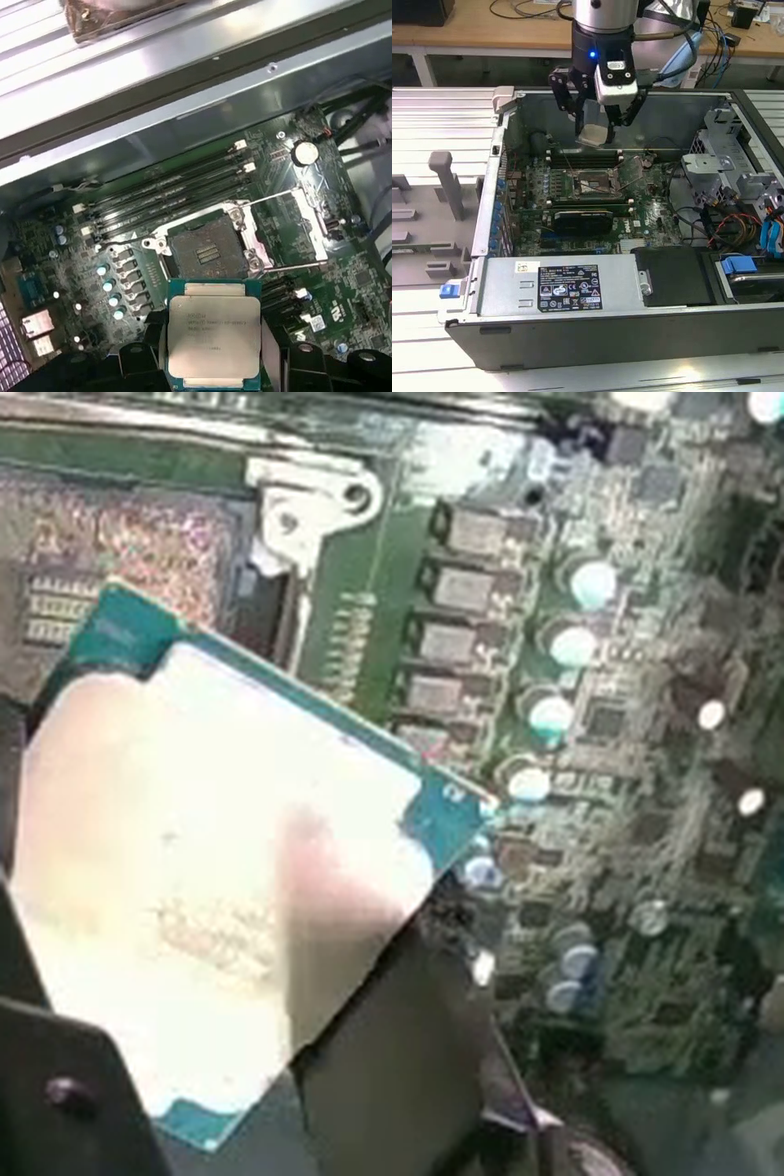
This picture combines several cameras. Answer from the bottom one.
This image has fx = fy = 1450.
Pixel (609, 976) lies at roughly thirty-three centimetres from the camera.
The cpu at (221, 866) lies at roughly fourteen centimetres from the camera.
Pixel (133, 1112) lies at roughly nine centimetres from the camera.
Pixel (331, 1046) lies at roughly fifteen centimetres from the camera.
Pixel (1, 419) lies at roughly twenty-five centimetres from the camera.
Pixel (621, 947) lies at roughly thirty-three centimetres from the camera.
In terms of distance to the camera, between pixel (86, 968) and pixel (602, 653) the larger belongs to pixel (602, 653).
